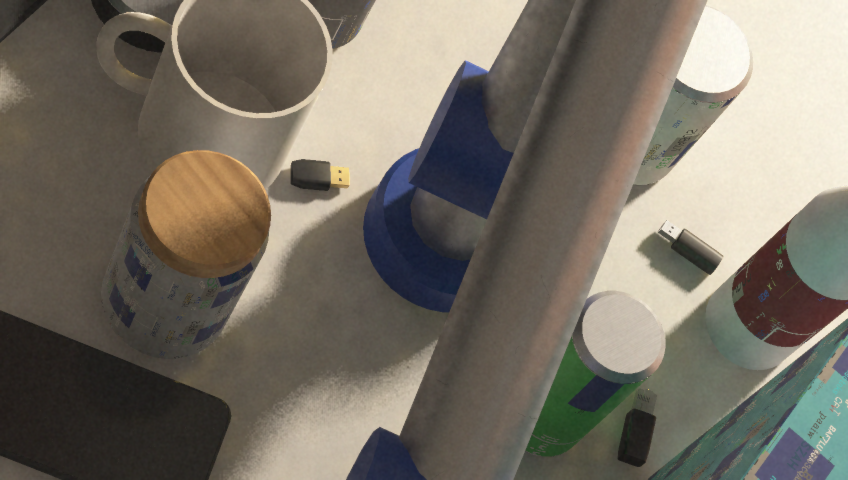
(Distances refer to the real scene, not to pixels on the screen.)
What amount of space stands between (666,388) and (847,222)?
176mm

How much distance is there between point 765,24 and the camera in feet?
4.568

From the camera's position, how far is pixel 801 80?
1382 millimetres

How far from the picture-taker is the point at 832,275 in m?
1.160

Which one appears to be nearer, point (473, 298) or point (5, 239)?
point (473, 298)

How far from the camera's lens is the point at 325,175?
48.88 inches

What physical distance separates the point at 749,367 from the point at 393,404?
23.0cm

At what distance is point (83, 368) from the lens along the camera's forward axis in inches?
45.33

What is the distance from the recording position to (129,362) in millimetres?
1162

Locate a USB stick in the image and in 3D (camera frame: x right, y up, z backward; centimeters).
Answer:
(318, 175), at (-6.3, 3.8, -124.0)

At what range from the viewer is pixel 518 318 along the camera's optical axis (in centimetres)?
93.8

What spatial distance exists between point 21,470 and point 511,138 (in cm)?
31.8

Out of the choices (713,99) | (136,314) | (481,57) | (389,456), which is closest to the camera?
(389,456)

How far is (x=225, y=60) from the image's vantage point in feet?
4.075

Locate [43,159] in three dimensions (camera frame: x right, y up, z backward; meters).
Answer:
(-0.219, 0.046, -1.204)

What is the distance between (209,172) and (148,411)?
151mm

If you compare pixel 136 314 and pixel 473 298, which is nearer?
pixel 473 298

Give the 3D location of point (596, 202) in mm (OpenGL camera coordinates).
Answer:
(78, 17, -942)

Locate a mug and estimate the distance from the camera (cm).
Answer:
(233, 71), 125.2 cm
